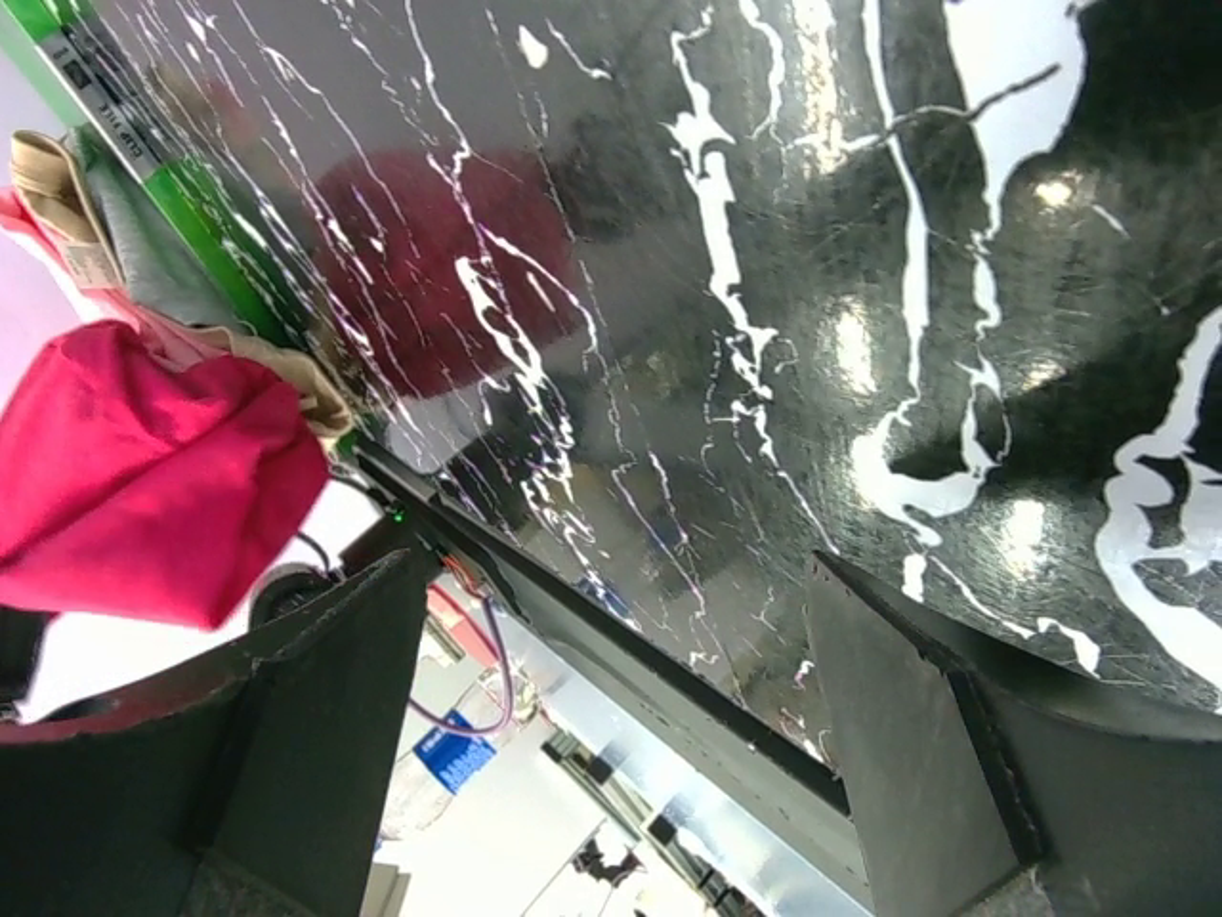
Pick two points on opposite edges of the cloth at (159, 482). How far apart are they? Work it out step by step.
Real size ≈ 14.4 cm
Endpoints: (144, 617), (173, 368)
Size in pixels = √((173 − 144)² + (617 − 368)²) = 251 px
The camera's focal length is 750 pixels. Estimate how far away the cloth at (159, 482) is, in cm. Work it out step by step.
Distance = focal length × real size / size in pixels = 750 × 14.4 / 251 = 43.0 cm
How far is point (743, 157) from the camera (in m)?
0.108
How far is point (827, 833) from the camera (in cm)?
33.6
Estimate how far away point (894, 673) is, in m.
0.100
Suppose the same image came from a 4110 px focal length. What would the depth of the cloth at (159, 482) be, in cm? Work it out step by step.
Distance = focal length × real size / size in pixels = 4110 × 14.4 / 251 = 235.8 cm
